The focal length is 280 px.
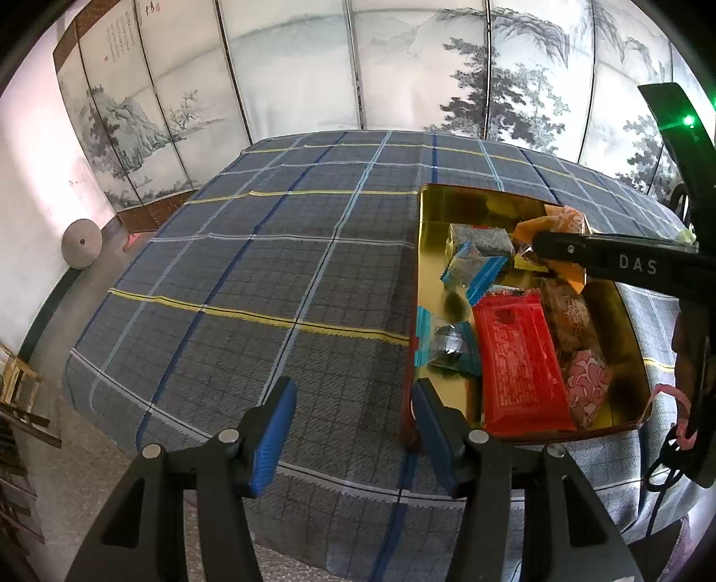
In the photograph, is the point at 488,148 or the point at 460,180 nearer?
the point at 460,180

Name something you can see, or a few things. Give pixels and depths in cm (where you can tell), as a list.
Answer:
- round stone disc (81, 243)
- blue-grey plaid tablecloth (268, 268): 26.4 cm
- long red packet (519, 363): 14.3 cm
- gold tin tray (423, 250)
- painted folding screen (358, 67)

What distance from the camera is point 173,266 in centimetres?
29.1

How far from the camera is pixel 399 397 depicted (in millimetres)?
172

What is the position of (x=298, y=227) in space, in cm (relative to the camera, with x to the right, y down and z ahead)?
(-6.4, -9.5, 30.5)

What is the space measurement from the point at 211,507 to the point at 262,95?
1.258 m

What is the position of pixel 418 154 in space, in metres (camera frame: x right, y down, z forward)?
(0.117, -0.277, 0.426)

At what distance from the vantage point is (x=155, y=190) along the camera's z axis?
4.116 feet

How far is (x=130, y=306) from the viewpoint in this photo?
25.8 centimetres

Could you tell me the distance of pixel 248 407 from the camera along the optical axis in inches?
6.93

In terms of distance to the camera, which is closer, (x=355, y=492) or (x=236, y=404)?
(x=355, y=492)

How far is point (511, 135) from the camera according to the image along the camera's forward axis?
78.1 centimetres

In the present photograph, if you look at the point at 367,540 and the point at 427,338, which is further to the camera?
the point at 427,338

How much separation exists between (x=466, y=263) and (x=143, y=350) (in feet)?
1.007

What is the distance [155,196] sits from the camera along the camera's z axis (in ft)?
4.248

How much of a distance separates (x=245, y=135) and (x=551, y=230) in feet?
4.163

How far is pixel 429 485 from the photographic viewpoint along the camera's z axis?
5.25 inches

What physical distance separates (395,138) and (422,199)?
0.350 metres
